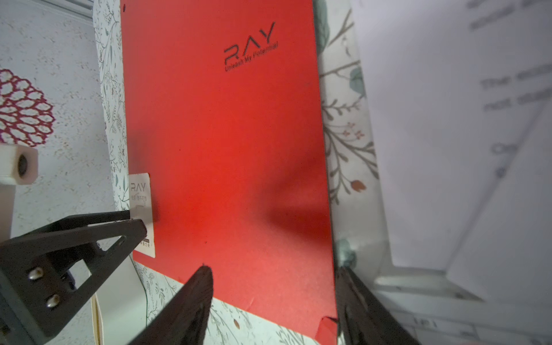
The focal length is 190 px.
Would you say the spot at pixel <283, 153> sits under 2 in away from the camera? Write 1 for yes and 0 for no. 0
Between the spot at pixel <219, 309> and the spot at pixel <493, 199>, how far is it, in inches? Just about 7.9 in.
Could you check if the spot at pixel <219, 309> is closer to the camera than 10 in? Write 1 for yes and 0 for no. 1
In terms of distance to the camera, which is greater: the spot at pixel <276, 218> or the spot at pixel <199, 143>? The spot at pixel <199, 143> is the more distant one.
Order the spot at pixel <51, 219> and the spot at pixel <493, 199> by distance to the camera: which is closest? The spot at pixel <493, 199>, I think.
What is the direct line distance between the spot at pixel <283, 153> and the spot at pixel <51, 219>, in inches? Somewhere around 23.5 in.
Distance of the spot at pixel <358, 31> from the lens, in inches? The spot at pixel <358, 31> sits about 3.1 in away.
